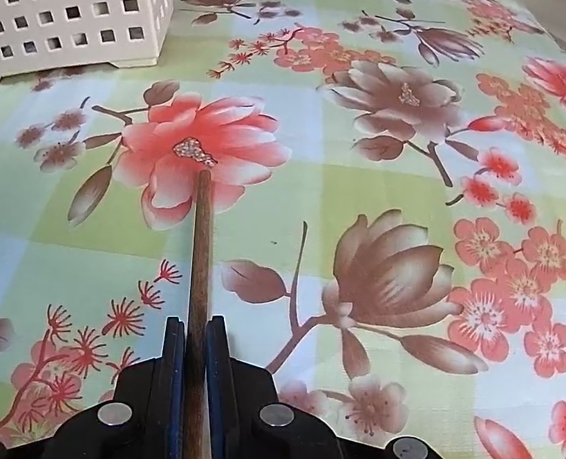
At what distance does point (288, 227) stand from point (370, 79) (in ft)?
0.397

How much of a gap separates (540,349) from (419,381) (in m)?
0.055

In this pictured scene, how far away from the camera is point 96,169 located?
17.6 centimetres

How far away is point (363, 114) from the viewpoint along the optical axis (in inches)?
8.31

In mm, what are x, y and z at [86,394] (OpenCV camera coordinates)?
(-59, 53, 116)

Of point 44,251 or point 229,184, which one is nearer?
point 44,251

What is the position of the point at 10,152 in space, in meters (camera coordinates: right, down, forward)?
(-0.136, -0.040, 0.181)

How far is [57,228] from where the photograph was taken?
0.508 ft

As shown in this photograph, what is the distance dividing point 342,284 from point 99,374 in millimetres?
87

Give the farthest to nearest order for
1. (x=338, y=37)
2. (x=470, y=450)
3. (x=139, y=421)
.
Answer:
(x=338, y=37)
(x=470, y=450)
(x=139, y=421)

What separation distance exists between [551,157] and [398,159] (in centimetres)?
10.3

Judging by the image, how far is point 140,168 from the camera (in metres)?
0.178

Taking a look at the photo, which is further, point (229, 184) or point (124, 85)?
point (124, 85)

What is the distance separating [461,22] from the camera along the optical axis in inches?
12.14

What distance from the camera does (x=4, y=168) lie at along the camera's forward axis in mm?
174

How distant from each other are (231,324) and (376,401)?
0.175 feet

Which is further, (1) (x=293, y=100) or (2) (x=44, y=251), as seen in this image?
(1) (x=293, y=100)

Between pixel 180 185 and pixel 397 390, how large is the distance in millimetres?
115

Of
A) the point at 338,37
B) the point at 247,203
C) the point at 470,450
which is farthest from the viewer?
the point at 338,37

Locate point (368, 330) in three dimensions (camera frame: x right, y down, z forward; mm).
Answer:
(29, 33, 139)

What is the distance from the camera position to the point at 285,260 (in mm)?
153

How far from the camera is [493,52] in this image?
0.278m

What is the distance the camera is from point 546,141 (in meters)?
0.215
